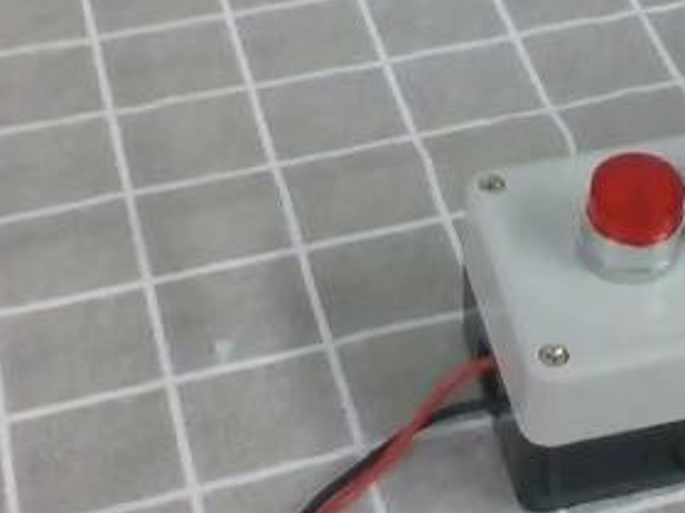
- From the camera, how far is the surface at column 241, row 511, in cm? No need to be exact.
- The depth is 41 centimetres.
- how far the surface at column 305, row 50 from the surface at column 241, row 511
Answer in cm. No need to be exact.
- ~19 centimetres
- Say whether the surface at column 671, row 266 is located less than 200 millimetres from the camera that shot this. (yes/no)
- No.
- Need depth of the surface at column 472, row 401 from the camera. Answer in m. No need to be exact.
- Approximately 0.43 metres.
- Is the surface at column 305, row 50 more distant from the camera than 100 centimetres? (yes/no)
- No.
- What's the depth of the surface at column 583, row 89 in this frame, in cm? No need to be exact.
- It's about 51 centimetres away.
